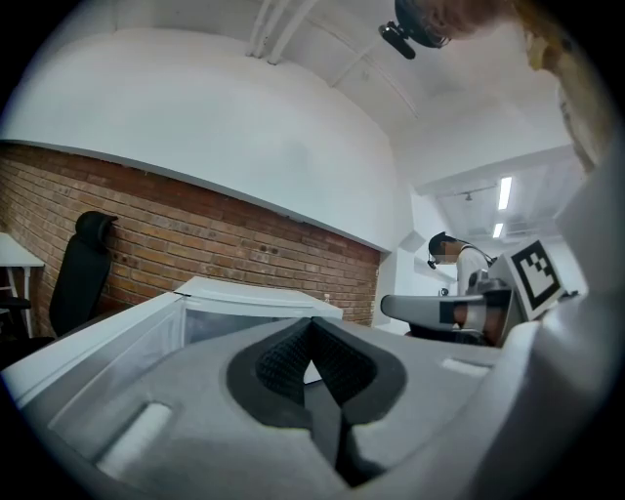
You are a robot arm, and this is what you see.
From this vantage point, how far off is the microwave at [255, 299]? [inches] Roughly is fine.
About 13in from the camera.
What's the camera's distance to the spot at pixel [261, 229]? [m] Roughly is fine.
The spot at pixel [261, 229] sits about 0.83m away.
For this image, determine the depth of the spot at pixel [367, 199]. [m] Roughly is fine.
It's roughly 1.18m from the lens.
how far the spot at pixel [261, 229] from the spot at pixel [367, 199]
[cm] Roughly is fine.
approx 90cm
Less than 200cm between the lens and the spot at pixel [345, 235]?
Yes
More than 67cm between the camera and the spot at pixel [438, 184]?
Yes
